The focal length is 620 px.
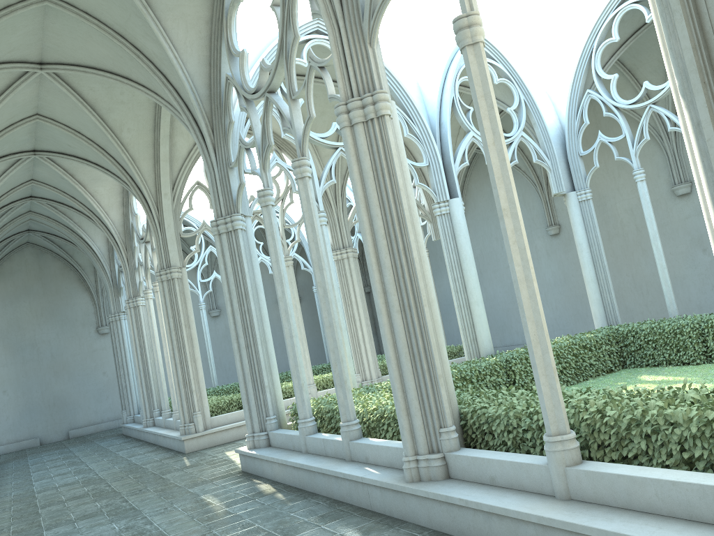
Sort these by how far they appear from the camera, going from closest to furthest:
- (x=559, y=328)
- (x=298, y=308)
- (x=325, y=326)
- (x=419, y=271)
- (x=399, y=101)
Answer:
(x=419, y=271) → (x=325, y=326) → (x=399, y=101) → (x=298, y=308) → (x=559, y=328)

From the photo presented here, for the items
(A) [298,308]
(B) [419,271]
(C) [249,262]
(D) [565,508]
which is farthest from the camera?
(A) [298,308]

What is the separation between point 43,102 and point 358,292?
8400 millimetres

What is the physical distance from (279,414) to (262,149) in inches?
166

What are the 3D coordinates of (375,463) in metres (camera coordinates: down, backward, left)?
(2.14, -6.79, -0.20)

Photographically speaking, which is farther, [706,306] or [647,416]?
[706,306]

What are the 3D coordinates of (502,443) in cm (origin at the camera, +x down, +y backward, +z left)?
(162, -571, -134)

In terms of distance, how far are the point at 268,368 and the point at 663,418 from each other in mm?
6729

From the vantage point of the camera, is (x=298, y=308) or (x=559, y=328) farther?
(x=559, y=328)

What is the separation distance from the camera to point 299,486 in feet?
26.1

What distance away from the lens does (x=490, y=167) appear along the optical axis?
4726mm

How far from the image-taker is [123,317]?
20.9 metres

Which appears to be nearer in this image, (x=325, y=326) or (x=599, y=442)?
(x=599, y=442)

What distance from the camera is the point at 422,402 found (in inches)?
228

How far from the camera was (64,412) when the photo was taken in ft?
78.3

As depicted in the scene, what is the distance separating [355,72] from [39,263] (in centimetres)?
2217

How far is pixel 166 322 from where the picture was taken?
1395 cm

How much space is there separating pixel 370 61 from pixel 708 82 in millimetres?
3673

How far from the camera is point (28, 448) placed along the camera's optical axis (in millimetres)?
22954

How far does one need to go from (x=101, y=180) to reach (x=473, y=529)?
597 inches

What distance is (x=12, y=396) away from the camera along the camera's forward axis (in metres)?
23.1

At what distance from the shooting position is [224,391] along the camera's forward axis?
854 inches

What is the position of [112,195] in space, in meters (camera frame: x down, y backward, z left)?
(-2.06, -17.45, 6.90)
